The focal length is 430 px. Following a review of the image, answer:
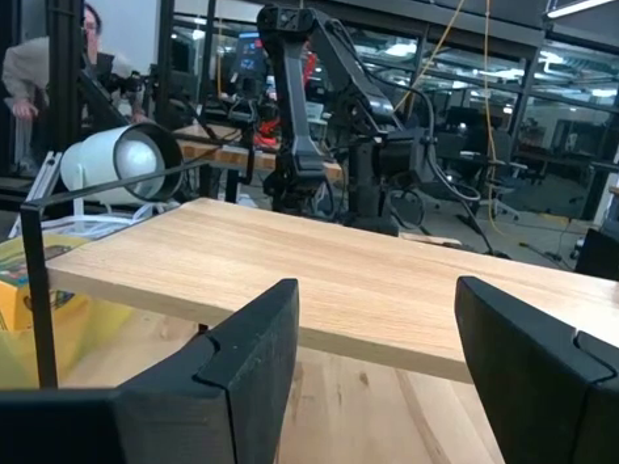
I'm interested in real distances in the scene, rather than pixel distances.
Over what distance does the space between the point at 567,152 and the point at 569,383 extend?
15.934ft

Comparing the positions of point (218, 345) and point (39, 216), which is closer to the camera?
point (218, 345)

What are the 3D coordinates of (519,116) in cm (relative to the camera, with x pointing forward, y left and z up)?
(416.2, -213.7, 117.8)

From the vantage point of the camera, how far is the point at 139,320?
46.8cm

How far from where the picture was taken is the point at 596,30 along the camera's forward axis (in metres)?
3.875

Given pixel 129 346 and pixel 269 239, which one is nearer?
pixel 269 239

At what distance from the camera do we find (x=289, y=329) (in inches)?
3.65

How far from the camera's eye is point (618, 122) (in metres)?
3.955

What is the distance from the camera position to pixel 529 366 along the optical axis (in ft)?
0.234

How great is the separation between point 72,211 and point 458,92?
13.935 ft

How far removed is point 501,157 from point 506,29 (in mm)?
1247

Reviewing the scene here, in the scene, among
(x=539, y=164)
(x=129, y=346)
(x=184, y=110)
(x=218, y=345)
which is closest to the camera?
(x=218, y=345)

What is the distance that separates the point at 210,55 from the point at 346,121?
2.744 meters

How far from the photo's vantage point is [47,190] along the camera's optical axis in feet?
2.201

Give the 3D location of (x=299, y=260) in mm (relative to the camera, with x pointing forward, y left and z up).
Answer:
(307, 6, -20)

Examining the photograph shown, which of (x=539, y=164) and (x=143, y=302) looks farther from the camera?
(x=539, y=164)

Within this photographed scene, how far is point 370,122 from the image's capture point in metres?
0.601

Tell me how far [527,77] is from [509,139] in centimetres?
61.8

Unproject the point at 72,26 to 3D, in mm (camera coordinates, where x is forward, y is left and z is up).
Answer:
(640, 338, 295)

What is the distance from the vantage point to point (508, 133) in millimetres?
4221

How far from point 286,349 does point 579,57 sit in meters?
4.967

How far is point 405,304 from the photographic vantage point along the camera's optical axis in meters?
0.259

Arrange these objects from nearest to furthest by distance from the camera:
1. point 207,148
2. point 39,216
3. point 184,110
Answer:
point 39,216 < point 207,148 < point 184,110
